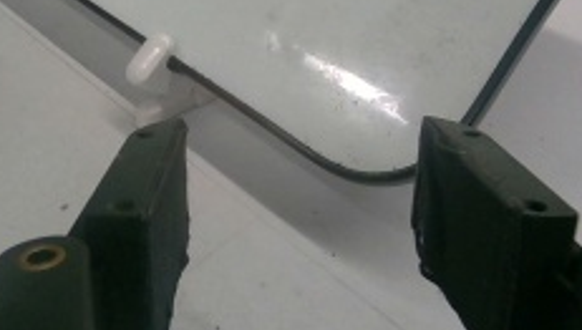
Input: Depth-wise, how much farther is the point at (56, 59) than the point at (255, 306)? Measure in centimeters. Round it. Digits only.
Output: 8
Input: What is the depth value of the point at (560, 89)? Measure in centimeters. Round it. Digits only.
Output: 27
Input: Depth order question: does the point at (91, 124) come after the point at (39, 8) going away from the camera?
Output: No
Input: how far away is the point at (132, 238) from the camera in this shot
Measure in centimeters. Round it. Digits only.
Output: 7
